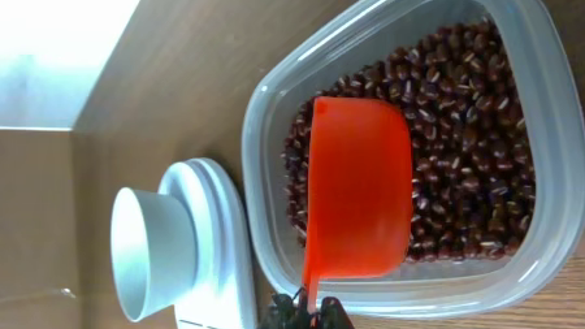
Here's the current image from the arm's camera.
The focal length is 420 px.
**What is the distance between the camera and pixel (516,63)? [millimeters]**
From where the picture was taken, pixel (516,63) is about 113 mm away.

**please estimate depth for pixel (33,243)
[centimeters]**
Pixel (33,243) lies at roughly 106.1 cm from the camera.

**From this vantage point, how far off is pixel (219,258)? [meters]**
Along the camera's viewing axis, pixel (219,258) is 0.363 m out.

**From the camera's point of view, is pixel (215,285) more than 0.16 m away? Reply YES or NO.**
YES

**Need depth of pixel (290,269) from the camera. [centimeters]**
The distance from the camera to pixel (290,269) is 21.4 cm.

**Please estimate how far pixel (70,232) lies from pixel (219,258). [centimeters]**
A string stretched from pixel (70,232) to pixel (219,258) would measure 90.9 cm.

